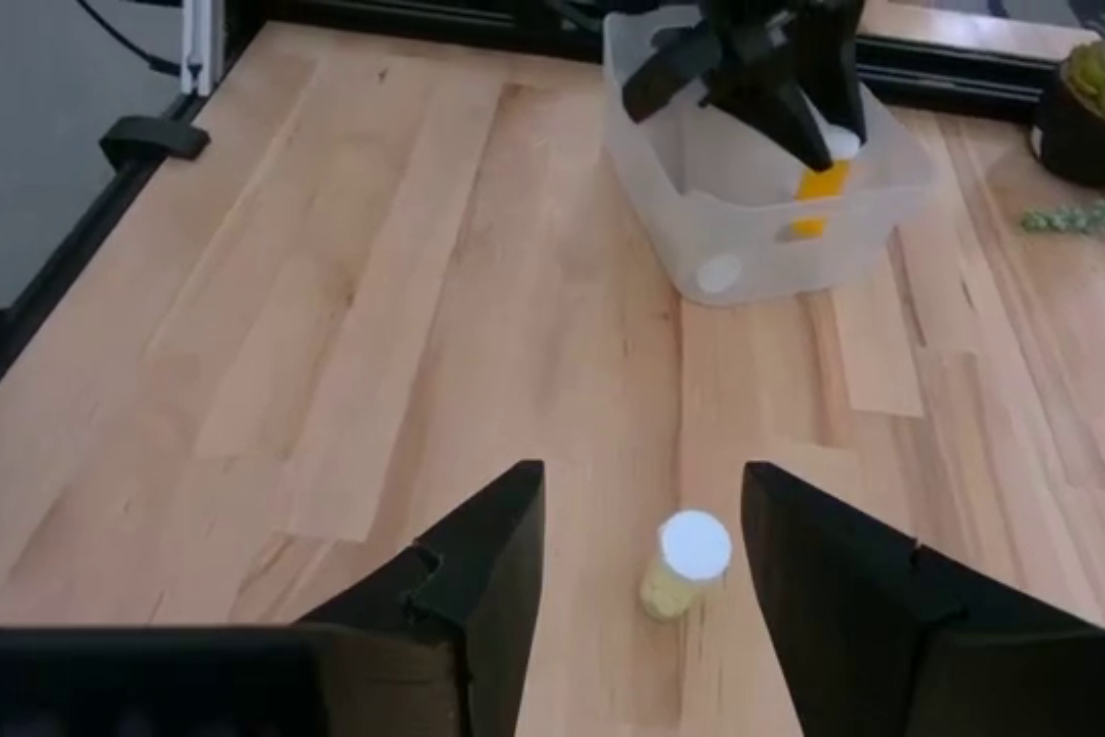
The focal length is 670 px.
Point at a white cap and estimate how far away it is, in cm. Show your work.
Location: (696, 539)
Endpoints: (669, 519), (721, 572)
Size in the image = sqrt((721 - 669)^2 + (572 - 519)^2) = 74 px
Actual size ≈ 2.6 cm
Distance = focal length * actual size / size in the image = 670 * 2.6 / 74 = 23.5 cm
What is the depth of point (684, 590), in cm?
24.6
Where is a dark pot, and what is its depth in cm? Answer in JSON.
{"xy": [1091, 152], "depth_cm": 46.8}
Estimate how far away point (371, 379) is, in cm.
33.9
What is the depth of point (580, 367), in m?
0.35
